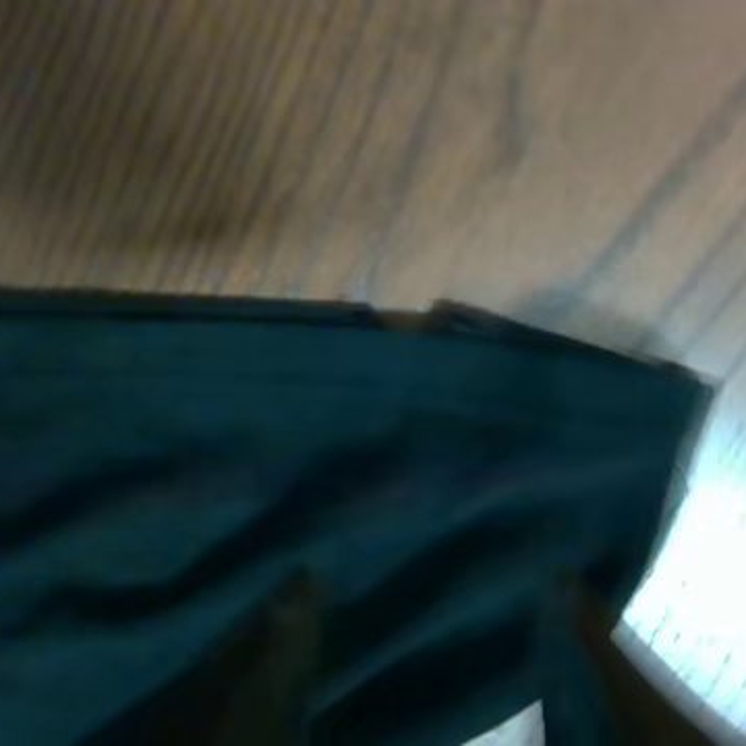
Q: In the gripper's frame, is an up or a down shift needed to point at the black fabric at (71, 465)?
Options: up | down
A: down
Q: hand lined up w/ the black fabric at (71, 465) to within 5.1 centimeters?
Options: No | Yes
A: No
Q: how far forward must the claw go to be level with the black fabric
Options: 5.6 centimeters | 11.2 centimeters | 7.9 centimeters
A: 7.9 centimeters
